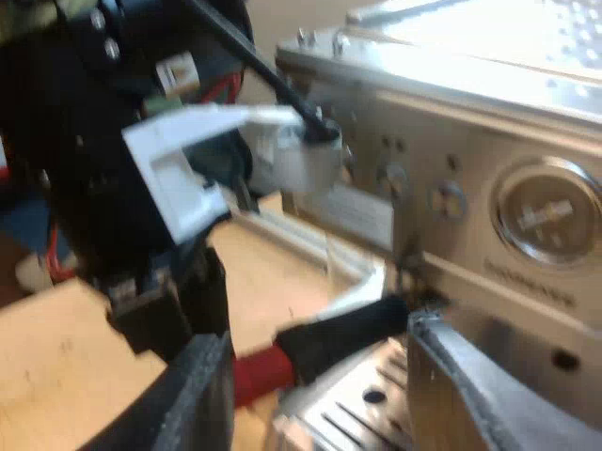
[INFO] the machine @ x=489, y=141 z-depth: 225 millimeters
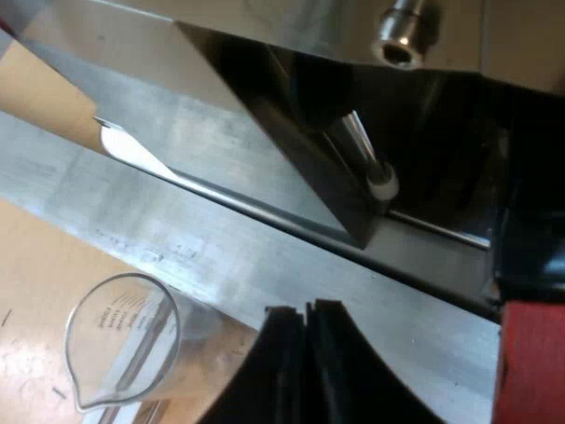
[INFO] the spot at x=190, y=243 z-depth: 306 millimeters
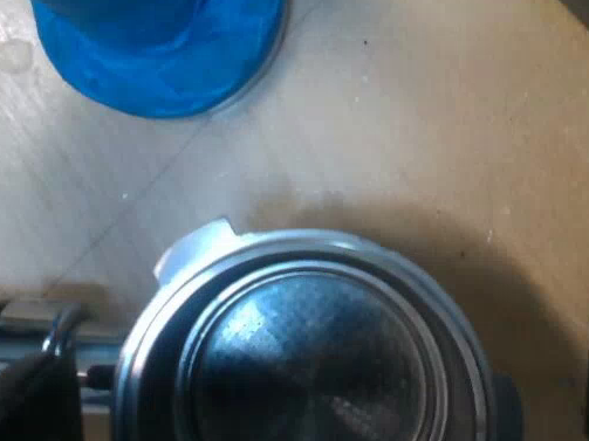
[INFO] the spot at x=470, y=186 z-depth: 145 millimeters
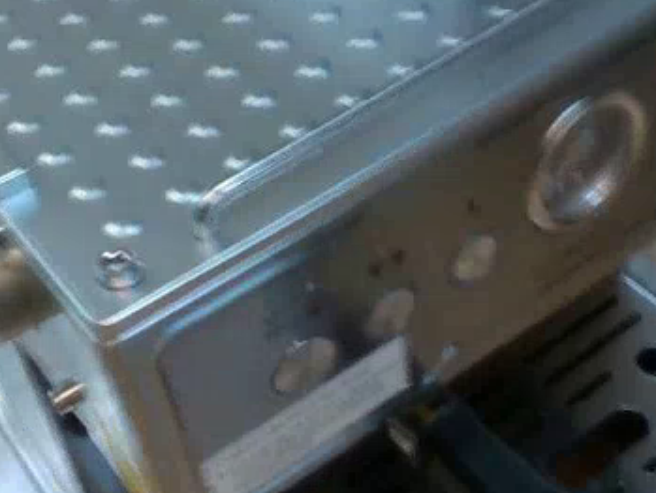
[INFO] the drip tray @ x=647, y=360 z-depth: 572 millimeters
